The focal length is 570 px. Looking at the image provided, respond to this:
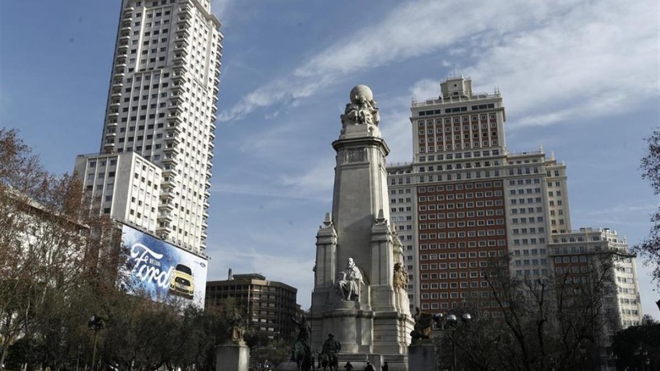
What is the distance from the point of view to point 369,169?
3584cm

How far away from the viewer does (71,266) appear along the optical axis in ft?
108

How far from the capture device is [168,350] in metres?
41.3

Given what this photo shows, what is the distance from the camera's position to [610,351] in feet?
204

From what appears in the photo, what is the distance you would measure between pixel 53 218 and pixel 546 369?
27.1 m

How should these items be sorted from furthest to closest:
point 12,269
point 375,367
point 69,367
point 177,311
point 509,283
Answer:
1. point 177,311
2. point 69,367
3. point 509,283
4. point 375,367
5. point 12,269

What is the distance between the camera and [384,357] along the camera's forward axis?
31.3 metres

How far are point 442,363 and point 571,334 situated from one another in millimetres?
13945

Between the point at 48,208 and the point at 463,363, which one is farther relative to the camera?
the point at 463,363

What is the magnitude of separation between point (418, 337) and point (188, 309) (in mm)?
37265

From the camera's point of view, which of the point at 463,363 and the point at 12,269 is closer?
the point at 12,269

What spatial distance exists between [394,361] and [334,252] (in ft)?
23.4

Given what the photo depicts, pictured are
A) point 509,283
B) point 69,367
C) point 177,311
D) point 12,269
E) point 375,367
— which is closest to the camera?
point 12,269

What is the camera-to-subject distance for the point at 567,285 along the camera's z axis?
4178 centimetres

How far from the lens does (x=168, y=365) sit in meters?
46.3

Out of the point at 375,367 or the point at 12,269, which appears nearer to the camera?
the point at 12,269

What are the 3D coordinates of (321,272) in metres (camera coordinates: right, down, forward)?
(-0.51, 5.18, 34.03)

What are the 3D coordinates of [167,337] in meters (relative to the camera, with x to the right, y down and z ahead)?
(-11.48, 10.72, 40.34)

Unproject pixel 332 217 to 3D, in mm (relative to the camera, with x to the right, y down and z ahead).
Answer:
(155, 2033, 35781)

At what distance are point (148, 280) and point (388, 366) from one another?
155ft

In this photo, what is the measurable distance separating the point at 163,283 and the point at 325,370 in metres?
51.4

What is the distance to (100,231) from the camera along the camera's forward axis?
110 ft

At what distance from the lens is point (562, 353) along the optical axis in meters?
38.1
